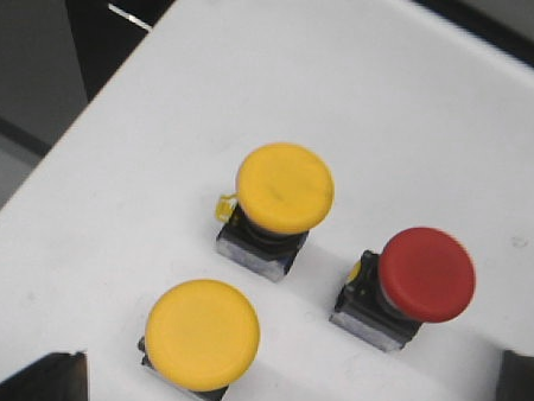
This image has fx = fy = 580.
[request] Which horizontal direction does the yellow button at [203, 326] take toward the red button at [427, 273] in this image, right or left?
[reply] Right
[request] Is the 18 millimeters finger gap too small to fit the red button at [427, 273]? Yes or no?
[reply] Yes
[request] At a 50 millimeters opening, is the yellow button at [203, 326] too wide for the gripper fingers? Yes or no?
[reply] No
